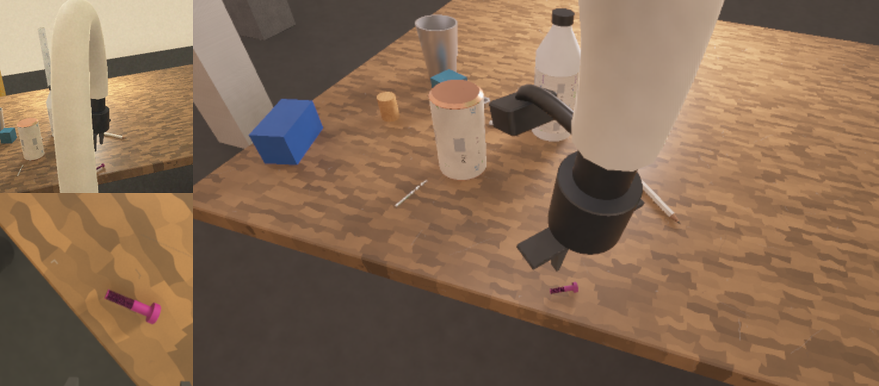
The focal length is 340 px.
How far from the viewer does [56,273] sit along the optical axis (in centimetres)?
18.7

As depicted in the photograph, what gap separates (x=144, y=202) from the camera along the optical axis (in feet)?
0.557

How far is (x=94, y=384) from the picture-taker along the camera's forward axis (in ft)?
3.333

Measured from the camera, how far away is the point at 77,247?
181 mm

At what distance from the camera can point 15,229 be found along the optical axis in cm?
18.0

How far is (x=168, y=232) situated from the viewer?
0.573 feet

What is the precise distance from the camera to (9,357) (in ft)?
3.292

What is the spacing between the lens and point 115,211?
0.173 metres

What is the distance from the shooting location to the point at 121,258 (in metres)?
0.181
